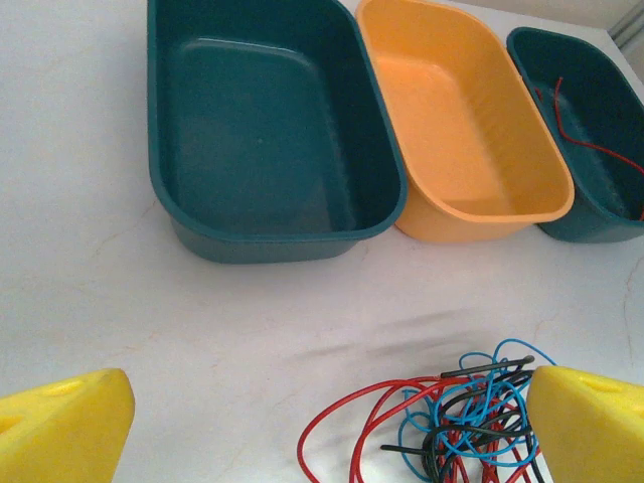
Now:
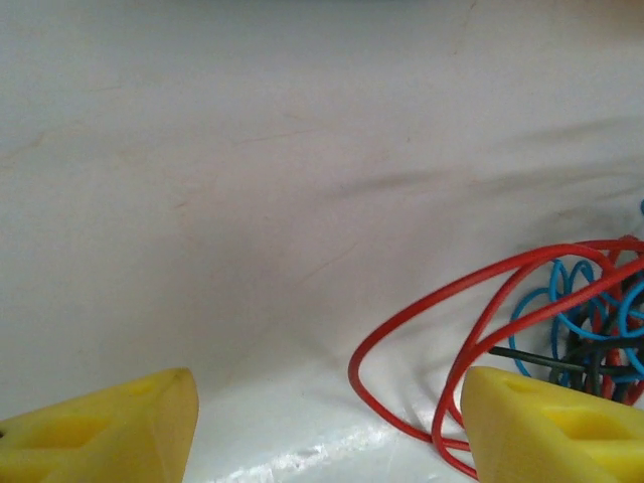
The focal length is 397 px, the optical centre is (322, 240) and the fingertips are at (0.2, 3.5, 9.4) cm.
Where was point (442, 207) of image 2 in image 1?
[351, 364]
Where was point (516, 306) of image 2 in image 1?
[400, 423]
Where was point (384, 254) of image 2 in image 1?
[320, 391]
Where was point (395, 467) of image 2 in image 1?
out of view
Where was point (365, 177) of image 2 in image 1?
[308, 349]
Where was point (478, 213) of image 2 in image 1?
[372, 367]
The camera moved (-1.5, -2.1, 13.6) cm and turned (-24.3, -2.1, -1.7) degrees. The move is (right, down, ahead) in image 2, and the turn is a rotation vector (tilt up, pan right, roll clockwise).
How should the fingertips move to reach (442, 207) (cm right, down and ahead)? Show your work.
Same point in image 1: (351, 364)
Lens distortion: small
Corrected for the turn = (351, 364) rotated by (24.3, 2.1, 1.7) degrees = (363, 193)
Disparity in x = 363 - 442 = -79 px
Pixels from centre = 363 - 322 = 41 px
Depth = (focal length * move right - pixels from centre * move ahead) / disparity = (397 * (-1.5) - 41 * 13.6) / (-79) = (-595.5 - 557.6) / (-79) = -1153.1 / (-79) = 14.6 cm
Right of the camera = (x - centre x) * depth / focal length = (442 - 322) * 14.6 / 397 = 4.4 cm
Down from the camera = (y - centre y) * depth / focal length = (207 - 240) * 14.6 / 397 = -1.2 cm
From the fingertips = (right, down, depth) - fingertips = (4.4, -1.2, 14.6) - (0.2, 3.5, 9.4) = (4.2, -4.7, 5.2) cm
Is that point where the fingertips would close? no
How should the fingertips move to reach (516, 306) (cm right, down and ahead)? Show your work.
Same point in image 1: (400, 423)
Lens distortion: small
Corrected for the turn = (400, 423) rotated by (24.3, 2.1, 1.7) degrees = (405, 246)
Disparity in x = 405 - 516 = -111 px
Pixels from centre = 405 - 322 = 83 px
Depth = (focal length * move right - pixels from centre * move ahead) / disparity = (397 * (-1.5) - 83 * 13.6) / (-111) = (-595.5 - 1128.8) / (-111) = -1724.3 / (-111) = 15.5 cm
Right of the camera = (x - centre x) * depth / focal length = (516 - 322) * 15.5 / 397 = 7.6 cm
Down from the camera = (y - centre y) * depth / focal length = (306 - 240) * 15.5 / 397 = 2.6 cm
From the fingertips = (right, down, depth) - fingertips = (7.6, 2.6, 15.5) - (0.2, 3.5, 9.4) = (7.4, -0.9, 6.1) cm
Is that point where the fingertips would close? no
